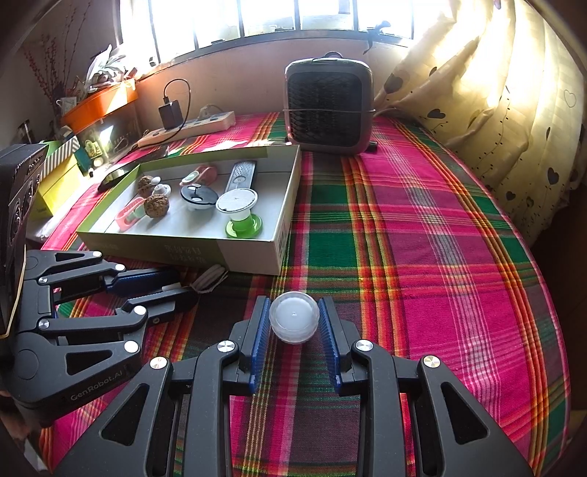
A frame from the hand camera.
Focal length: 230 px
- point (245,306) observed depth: 5.7 inches
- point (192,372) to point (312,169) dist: 9.5 inches
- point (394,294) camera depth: 5.6 inches
